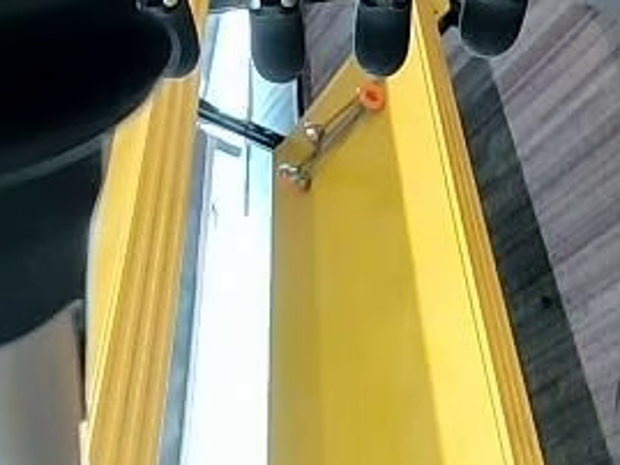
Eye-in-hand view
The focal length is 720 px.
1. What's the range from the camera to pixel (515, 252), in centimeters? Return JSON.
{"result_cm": 93.9}
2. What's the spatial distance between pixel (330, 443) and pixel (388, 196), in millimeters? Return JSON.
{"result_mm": 310}
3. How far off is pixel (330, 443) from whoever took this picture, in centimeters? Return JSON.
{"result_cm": 89.7}
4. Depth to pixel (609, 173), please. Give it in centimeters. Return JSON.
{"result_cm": 81.8}
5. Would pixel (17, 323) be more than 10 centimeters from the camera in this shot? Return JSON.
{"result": false}
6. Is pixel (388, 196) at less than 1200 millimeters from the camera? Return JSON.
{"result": true}
